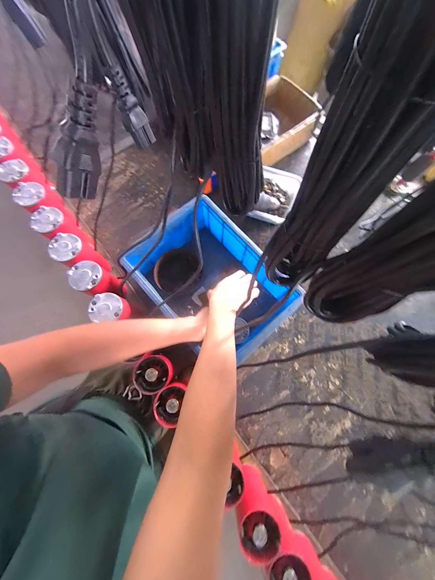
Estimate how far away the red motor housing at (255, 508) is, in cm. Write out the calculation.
Endpoints: (251, 464), (264, 566)
Real size ≈ 22.4 cm
Size in pixels = sqrt((264 - 251)^2 + (566 - 464)^2) = 103 px
Focal length ≈ 200 px
Depth = focal length * real size / size in pixels = 200 * 22.4 / 103 = 43.5 cm
